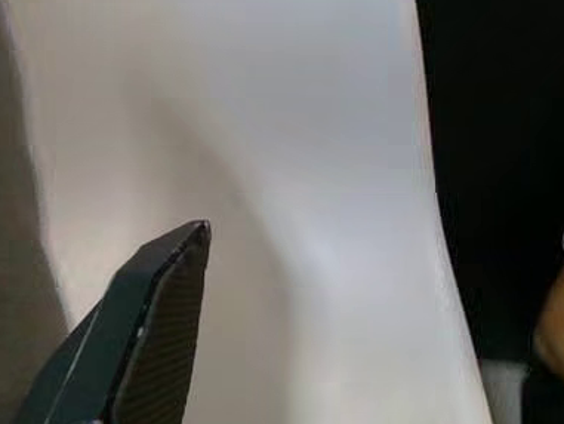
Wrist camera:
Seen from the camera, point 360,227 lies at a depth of 51.6cm.
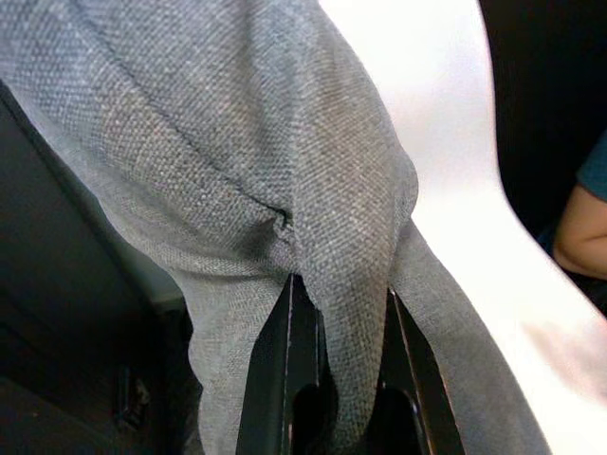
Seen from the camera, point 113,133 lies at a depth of 6.6cm.
